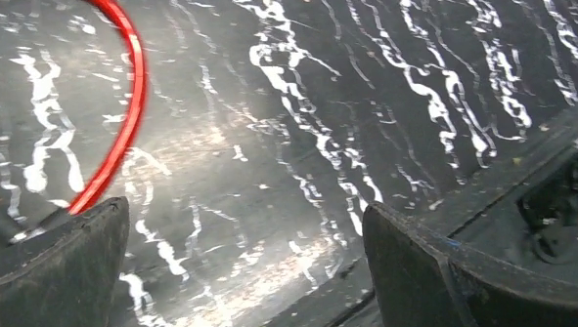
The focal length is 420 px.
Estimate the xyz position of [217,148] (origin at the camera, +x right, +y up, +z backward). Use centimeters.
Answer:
(-6.1, 1.2, -35.6)

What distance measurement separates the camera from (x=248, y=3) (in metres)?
0.400

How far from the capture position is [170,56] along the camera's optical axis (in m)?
0.358

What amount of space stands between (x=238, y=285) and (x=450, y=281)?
269 mm

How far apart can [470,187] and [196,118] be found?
0.957 ft

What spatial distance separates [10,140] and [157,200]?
4.63 inches

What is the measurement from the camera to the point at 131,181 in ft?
1.058

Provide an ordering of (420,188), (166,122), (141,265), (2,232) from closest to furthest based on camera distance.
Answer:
1. (2,232)
2. (141,265)
3. (166,122)
4. (420,188)

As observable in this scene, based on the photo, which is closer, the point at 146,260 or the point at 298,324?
the point at 146,260

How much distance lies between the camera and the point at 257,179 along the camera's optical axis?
0.364 meters

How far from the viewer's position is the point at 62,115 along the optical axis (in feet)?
1.026

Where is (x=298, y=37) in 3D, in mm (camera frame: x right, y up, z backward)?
(9, 123, -413)

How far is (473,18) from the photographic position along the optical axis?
0.515m

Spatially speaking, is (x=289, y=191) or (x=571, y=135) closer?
(x=289, y=191)

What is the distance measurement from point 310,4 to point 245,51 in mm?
93

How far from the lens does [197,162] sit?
34.6cm

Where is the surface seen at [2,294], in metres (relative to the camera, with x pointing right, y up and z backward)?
(-0.050, -0.023, -0.069)

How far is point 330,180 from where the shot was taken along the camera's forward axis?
39.1 centimetres

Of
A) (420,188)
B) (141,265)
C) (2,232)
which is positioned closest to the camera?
(2,232)

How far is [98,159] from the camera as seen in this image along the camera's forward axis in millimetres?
316

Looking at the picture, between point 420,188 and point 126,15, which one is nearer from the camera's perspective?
point 126,15

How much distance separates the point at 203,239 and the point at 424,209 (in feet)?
0.719

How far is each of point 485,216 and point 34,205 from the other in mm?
420
